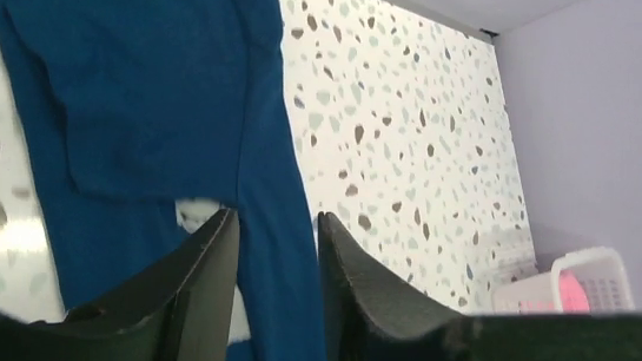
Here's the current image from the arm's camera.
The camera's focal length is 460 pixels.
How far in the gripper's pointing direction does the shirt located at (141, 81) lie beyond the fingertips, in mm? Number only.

204

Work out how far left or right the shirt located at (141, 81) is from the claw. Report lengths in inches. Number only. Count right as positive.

-4.7

